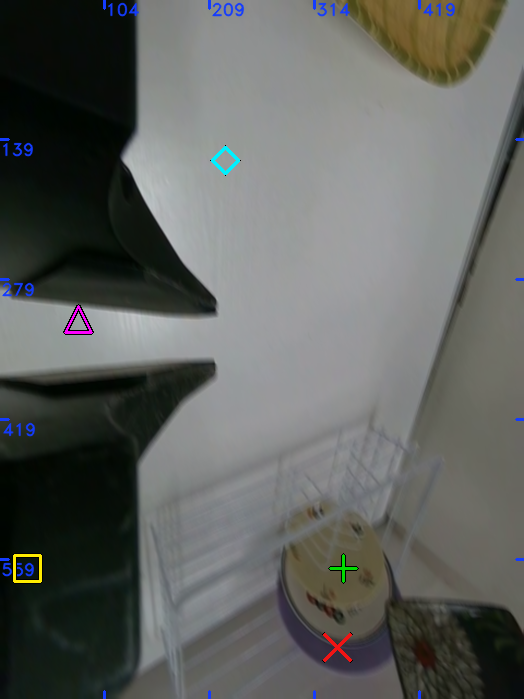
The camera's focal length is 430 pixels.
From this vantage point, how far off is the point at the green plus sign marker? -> About 622 mm
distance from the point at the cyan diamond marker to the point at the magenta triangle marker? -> About 169 mm
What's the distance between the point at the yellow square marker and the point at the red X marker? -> About 686 mm
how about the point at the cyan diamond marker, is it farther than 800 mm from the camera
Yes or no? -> No
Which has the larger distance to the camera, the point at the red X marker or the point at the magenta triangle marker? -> The point at the red X marker
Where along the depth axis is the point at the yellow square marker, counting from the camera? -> About 29 mm
